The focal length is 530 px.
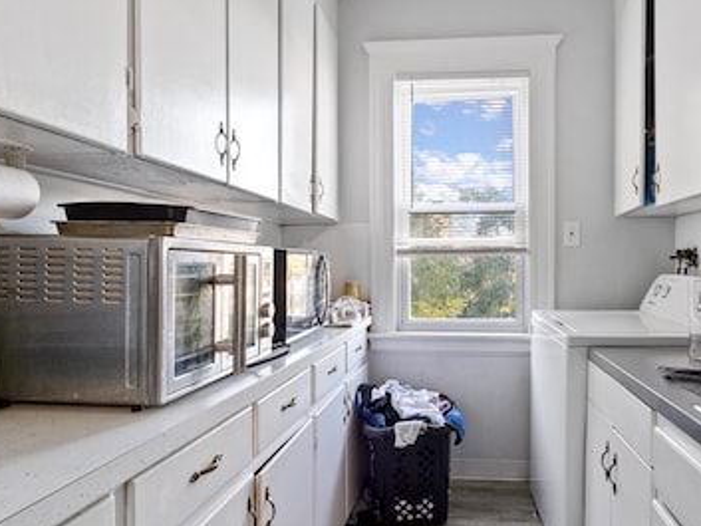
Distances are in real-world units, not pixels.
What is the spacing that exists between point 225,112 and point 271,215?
41.8 inches

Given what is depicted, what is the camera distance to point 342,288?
295cm

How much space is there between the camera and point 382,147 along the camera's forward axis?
9.58 feet

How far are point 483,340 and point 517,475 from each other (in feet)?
2.42

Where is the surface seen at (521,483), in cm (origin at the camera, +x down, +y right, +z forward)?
(116, 91, 277)

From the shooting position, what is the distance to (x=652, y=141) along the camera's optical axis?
2.21 meters

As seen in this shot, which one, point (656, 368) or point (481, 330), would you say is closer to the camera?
point (656, 368)

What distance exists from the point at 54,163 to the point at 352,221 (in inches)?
71.2

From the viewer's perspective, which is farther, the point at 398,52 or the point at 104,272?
the point at 398,52

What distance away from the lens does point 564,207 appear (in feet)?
9.10

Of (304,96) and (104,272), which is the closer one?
(104,272)

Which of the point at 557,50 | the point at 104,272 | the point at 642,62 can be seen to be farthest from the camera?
the point at 557,50

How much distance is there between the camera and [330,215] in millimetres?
2751

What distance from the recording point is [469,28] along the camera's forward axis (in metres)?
2.83

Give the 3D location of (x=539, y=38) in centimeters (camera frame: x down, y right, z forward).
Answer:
(-118, 100, 273)

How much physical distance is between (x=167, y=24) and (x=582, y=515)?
204cm

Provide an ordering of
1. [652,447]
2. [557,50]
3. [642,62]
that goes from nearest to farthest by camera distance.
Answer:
1. [652,447]
2. [642,62]
3. [557,50]

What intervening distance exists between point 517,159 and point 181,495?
245 centimetres

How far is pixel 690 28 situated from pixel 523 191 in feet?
3.97

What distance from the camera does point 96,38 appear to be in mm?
1058

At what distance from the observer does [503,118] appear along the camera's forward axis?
2866 millimetres

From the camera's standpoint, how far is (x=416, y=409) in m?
2.42

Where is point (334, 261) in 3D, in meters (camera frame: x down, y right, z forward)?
(-0.01, -0.08, 2.99)
